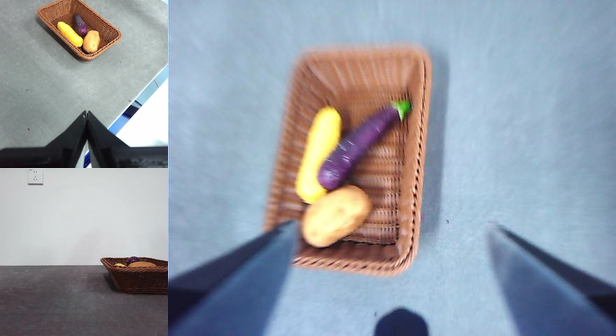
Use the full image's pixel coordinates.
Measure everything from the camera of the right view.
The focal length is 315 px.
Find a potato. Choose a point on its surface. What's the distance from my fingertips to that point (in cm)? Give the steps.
Where the fingertips would meet: pixel (397, 228), depth ≈ 13.4 cm
Potato: pixel (337, 217), depth ≈ 36.6 cm
Forward = object depth − fingertip depth = 36.6 − 13.4 = 23.2 cm
Right of the fingertips ≈ -7.0 cm
Down from the fingertips ≈ 3.2 cm
Distance = √(forward² + right² + down²) = √(23.2² + (-7.0)² + 3.2²) = 24.4 cm
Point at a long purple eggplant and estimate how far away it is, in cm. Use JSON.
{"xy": [356, 147], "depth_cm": 38.2}
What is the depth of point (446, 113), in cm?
45.2
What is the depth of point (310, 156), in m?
0.403
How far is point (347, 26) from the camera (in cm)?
51.3
